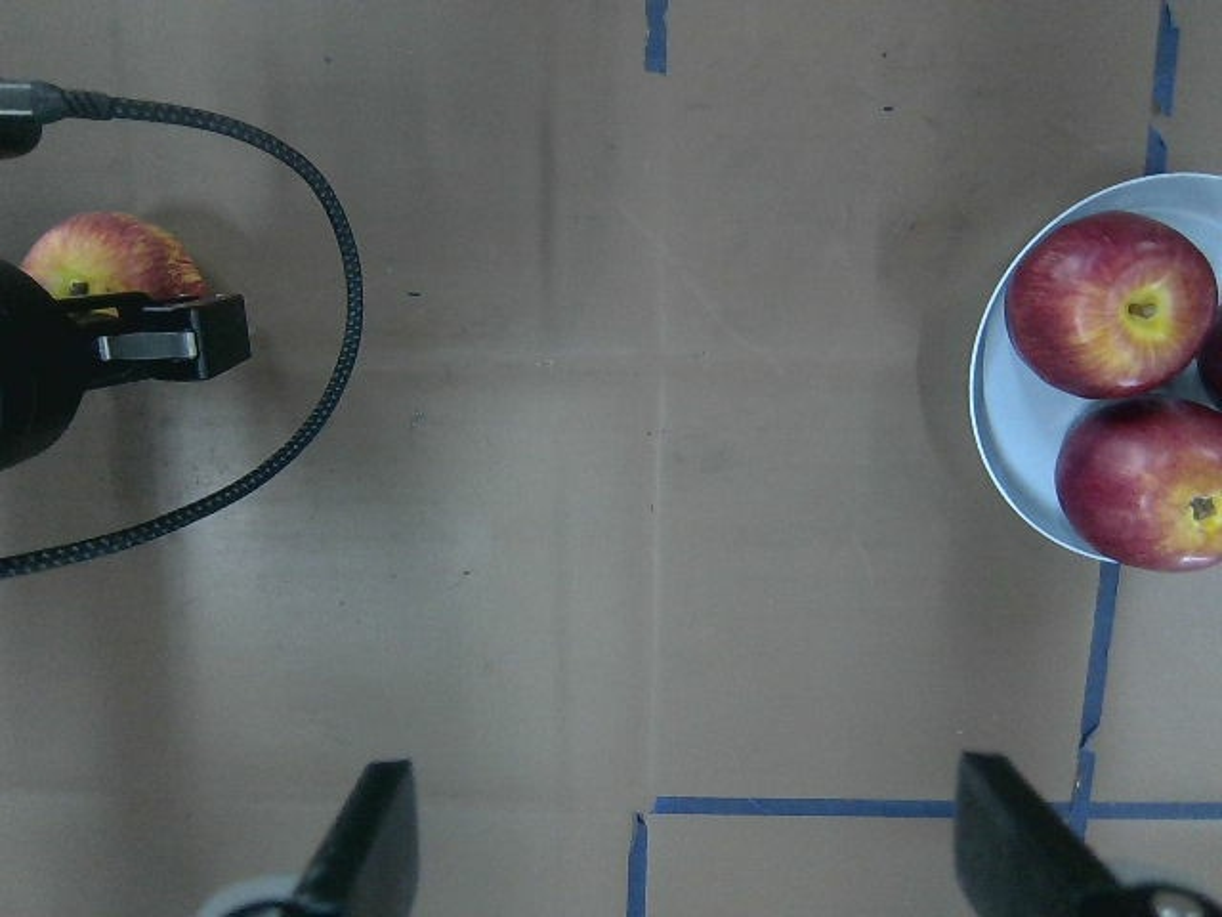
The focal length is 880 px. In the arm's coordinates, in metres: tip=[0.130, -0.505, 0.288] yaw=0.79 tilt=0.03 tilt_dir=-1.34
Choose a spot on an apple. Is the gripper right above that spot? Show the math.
Apple: pixel (1114, 295)
Going straight down, the gripper lands at: (651, 506)
Gap right in the image ≈ 0.186 m
Gap up in the image ≈ 0.097 m
Image right, in the arm's axes = (cos(yaw), sin(yaw)) = (cos(0.79), sin(0.79)) = (0.704, 0.710)
Image up, in the arm's axes = (-sin(yaw), cos(yaw)) = (-0.710, 0.704)
Move = gap right × image right + gap up × image up = 0.186 × (0.704, 0.710) + 0.097 × (-0.710, 0.704) = (0.062, 0.200) m
Target = tip + move = (0.130, -0.505) + (0.062, 0.200) = (0.192, -0.305) m
Length of the move = √(0.062² + 0.200²) = 0.209 m
Lined up (within 0.02 m)? 0.209 ≥ 0.02, so no
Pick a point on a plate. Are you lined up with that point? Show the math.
Plate: pixel (1024, 415)
Going straight down, the gripper lands at: (651, 506)
Gap right in the image ≈ 0.181 m
Gap up in the image ≈ 0.044 m
Image right, in the arm's axes = (cos(yaw), sin(yaw)) = (cos(0.79), sin(0.79)) = (0.704, 0.710)
Image up, in the arm's axes = (-sin(yaw), cos(yaw)) = (-0.710, 0.704)
Move = gap right × image right + gap up × image up = 0.181 × (0.704, 0.710) + 0.044 × (-0.710, 0.704) = (0.096, 0.159) m
Target = tip + move = (0.130, -0.505) + (0.096, 0.159) = (0.226, -0.346) m
Length of the move = √(0.096² + 0.159²) = 0.186 m
Lined up (within 0.02 m)? 0.186 ≥ 0.02, so no
